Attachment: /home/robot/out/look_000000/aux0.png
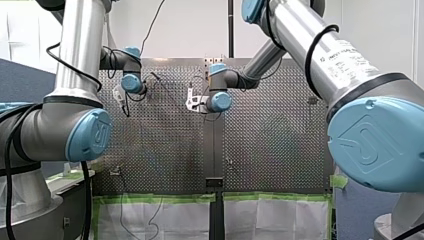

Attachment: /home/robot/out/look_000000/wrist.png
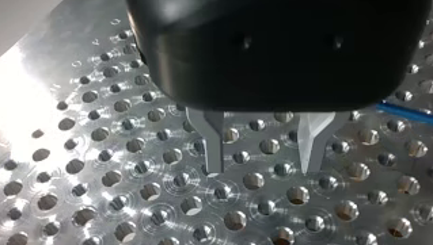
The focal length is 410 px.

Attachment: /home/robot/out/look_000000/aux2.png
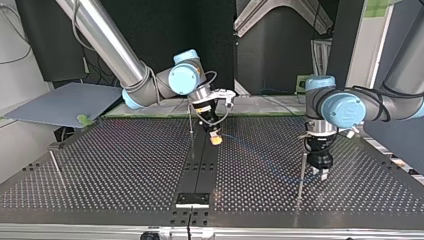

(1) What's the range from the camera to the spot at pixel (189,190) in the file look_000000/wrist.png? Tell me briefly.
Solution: I'd say 7 in.
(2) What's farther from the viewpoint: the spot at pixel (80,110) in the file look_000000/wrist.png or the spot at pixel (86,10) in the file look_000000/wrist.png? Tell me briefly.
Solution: The spot at pixel (86,10) in the file look_000000/wrist.png lies farther out.
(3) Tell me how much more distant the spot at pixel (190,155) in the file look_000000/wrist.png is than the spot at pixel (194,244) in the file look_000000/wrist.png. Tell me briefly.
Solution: Something like 1 in.
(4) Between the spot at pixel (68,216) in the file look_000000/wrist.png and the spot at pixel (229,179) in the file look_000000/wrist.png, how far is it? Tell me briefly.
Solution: It's about 3 in.
